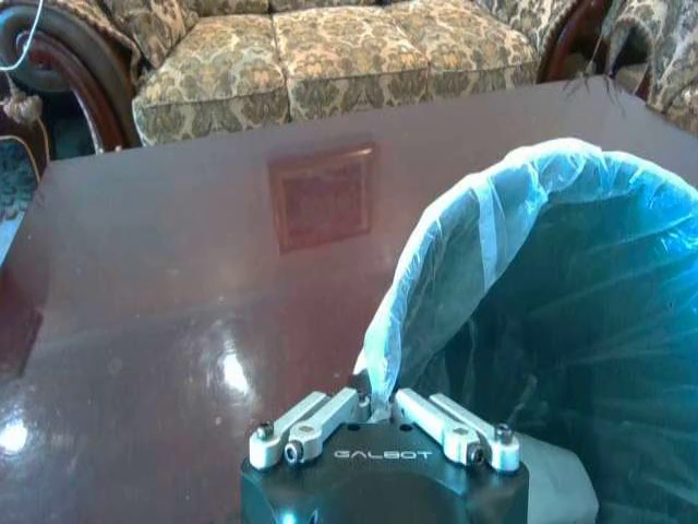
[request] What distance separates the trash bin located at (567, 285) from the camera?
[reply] I'd say 30.2 centimetres.
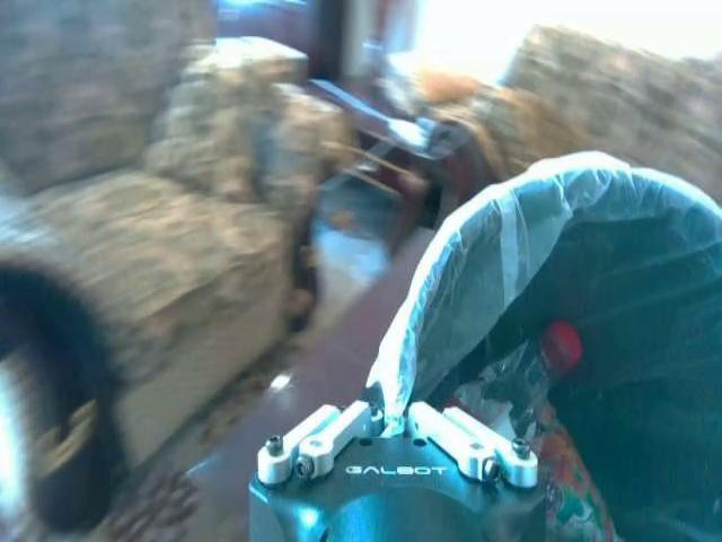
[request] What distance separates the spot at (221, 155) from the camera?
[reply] I'd say 111.9 centimetres.
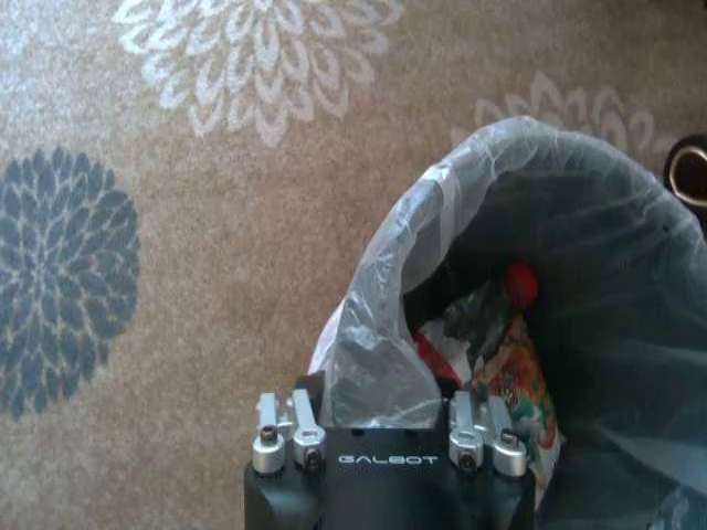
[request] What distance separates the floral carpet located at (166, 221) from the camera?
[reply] I'd say 52.6 centimetres.
